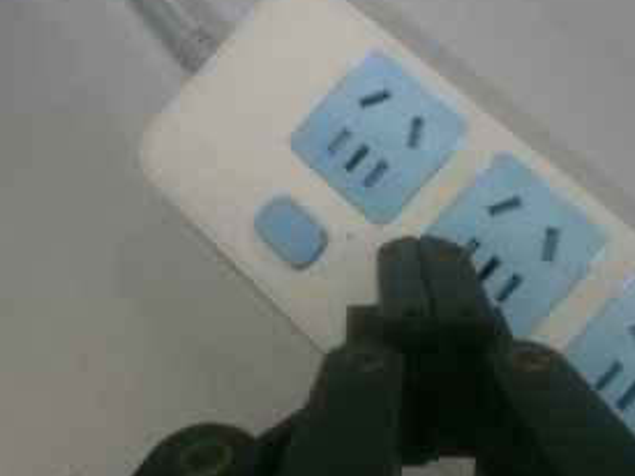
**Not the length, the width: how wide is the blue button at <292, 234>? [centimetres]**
1.2 centimetres.

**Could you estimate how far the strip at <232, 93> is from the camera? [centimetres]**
13.3 centimetres.

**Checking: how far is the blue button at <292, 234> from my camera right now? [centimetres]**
12.6 centimetres.

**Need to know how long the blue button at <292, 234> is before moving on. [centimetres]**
1.8 centimetres.

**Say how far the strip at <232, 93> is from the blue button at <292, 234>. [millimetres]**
42 millimetres.

